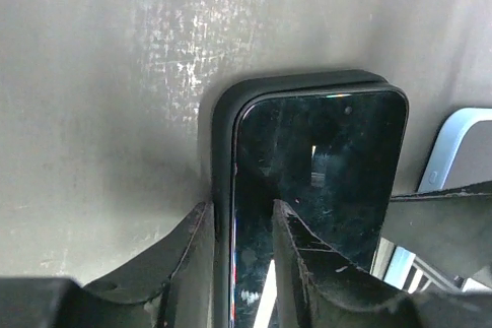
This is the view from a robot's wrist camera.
1. How far do I need to slide sideways to line up with the black phone @ (307, 140)?
right 2.3cm
2. In this picture, how far from the camera is the black phone @ (307, 140)?
14.0cm
